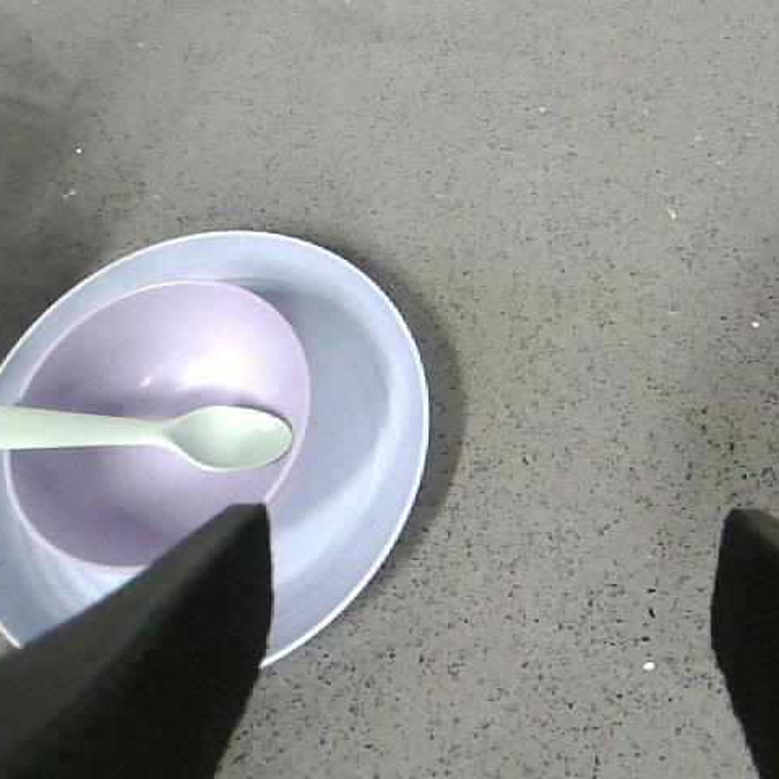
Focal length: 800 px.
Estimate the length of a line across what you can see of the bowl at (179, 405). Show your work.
Real span ≈ 13.2 cm
Edges: (13, 494), (300, 341)
Apparent span = √((300 - 13)² + (494 - 341)²) = 325 px
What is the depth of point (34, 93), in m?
0.527
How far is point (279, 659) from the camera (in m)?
0.354
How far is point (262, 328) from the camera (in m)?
0.372
